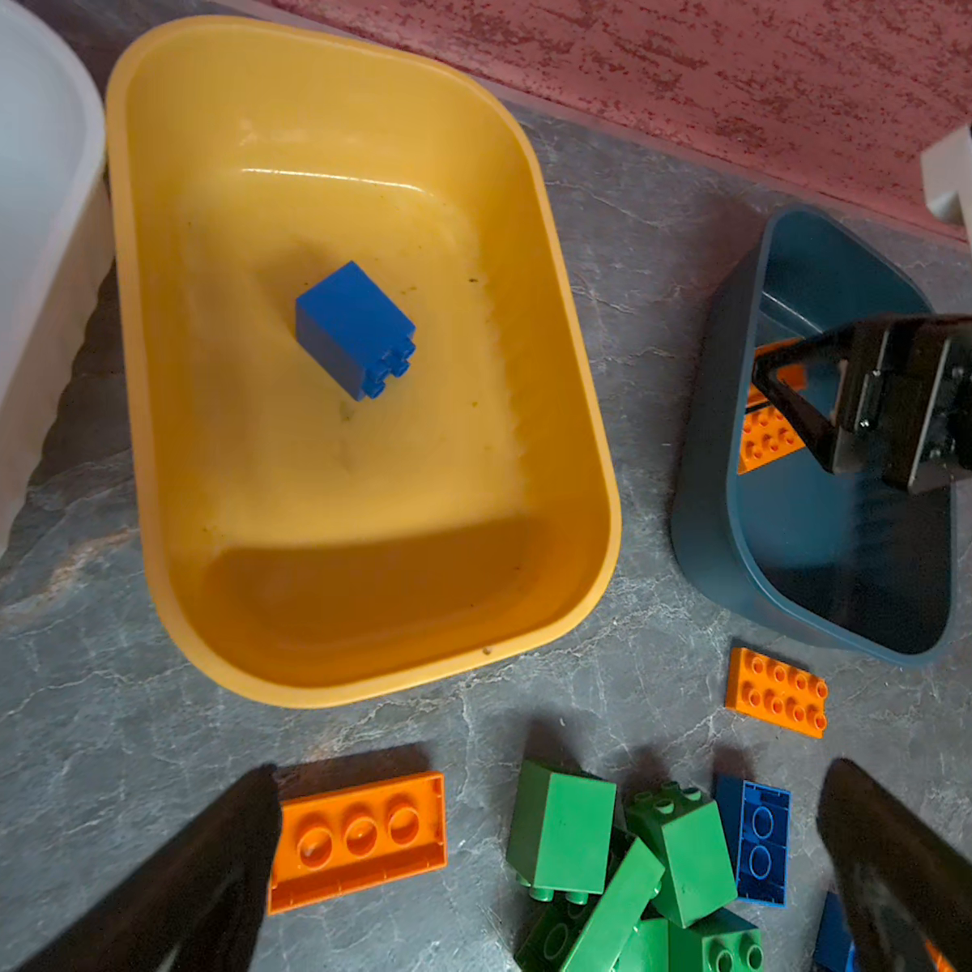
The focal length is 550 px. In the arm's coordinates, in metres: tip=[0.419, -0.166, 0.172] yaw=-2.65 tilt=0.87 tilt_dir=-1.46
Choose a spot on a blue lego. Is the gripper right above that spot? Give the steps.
Blue lego: at (354, 329)
Where the gripper would land: (393, 729)
Gap right in the image ≈ -0.034 m
Gap up in the image ≈ 0.150 m
Image right, in the arm's axes = (cos(yaw), sin(yaw)) = (cos(-2.65), sin(-2.65)) = (-0.882, -0.472)
Image up, in the arm's axes = (-sin(yaw), cos(yaw)) = (0.472, -0.882)
Move = gap right × image right + gap up × image up = -0.034 × (-0.882, -0.472) + 0.150 × (0.472, -0.882) = (0.101, -0.116) m
Target = tip + move = (0.419, -0.166) + (0.101, -0.116) = (0.520, -0.282) m
Distance to move = √(0.101² + (-0.116)²) = 0.154 m
Lined up (within 0.02 m)? 0.154 ≥ 0.02, so no
